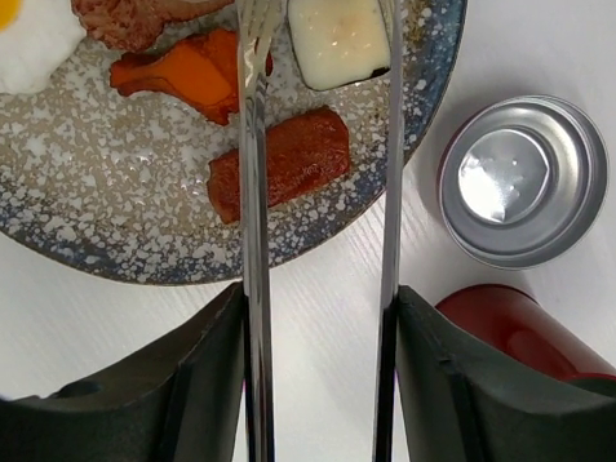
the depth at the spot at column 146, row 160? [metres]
About 0.253 metres.
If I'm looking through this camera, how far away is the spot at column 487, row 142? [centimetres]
About 26.4 centimetres.
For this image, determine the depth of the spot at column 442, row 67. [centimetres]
About 23.6 centimetres.
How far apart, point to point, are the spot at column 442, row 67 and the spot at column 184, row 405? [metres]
About 0.206 metres.
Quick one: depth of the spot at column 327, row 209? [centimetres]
About 25.6 centimetres.
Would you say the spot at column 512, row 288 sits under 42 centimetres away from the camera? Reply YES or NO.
YES.
